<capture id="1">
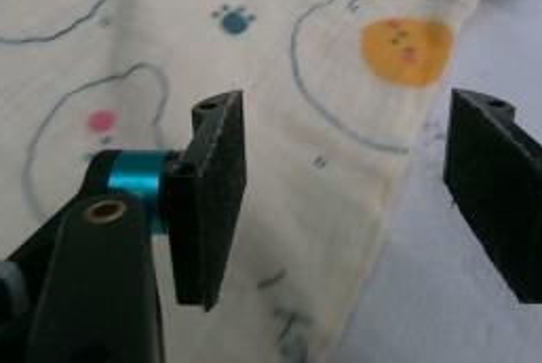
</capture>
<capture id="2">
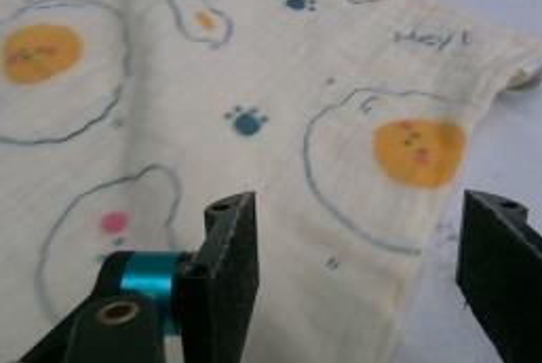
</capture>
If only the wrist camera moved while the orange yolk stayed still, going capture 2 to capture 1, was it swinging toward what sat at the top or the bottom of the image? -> the bottom
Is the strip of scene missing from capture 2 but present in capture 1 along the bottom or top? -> bottom
